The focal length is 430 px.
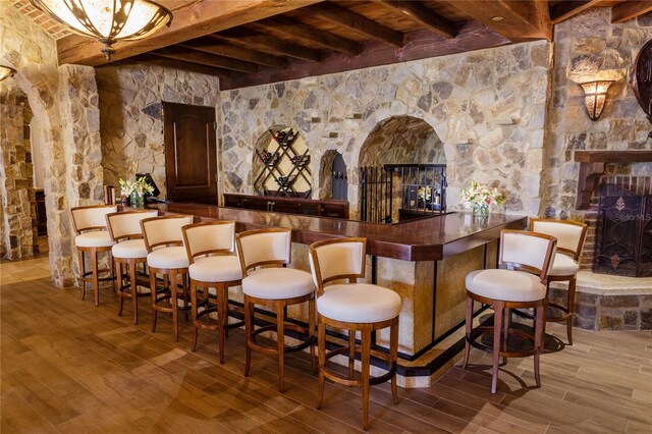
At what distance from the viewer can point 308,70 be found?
17.7ft

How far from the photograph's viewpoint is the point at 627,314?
11.9 feet

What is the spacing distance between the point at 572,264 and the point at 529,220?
2.34 feet

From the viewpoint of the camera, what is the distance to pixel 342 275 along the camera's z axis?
2523mm

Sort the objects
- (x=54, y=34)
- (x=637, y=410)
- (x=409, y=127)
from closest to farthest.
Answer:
(x=637, y=410)
(x=54, y=34)
(x=409, y=127)

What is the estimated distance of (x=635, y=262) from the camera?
3.82 m

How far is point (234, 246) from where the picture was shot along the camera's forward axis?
3.29 metres

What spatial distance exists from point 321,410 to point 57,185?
4.05m

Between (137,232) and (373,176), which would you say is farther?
(373,176)

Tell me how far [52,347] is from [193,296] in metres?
1.18

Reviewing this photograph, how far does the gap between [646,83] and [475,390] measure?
3.07 meters

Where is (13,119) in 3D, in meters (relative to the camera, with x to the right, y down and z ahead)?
(-4.53, -1.41, 6.19)

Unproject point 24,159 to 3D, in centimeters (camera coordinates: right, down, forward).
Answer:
(-457, -87, 647)

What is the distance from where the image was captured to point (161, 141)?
5.67 m

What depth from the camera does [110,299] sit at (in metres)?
4.44

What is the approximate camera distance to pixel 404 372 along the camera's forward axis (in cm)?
268

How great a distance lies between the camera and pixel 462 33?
4.09m

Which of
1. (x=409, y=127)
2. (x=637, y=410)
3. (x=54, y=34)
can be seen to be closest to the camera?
(x=637, y=410)

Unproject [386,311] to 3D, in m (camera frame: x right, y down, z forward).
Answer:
(0.32, 0.49, 2.23)

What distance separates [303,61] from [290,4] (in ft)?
9.01

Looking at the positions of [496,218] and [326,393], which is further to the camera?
[496,218]

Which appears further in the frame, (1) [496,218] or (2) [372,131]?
(2) [372,131]

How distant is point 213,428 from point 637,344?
325 cm
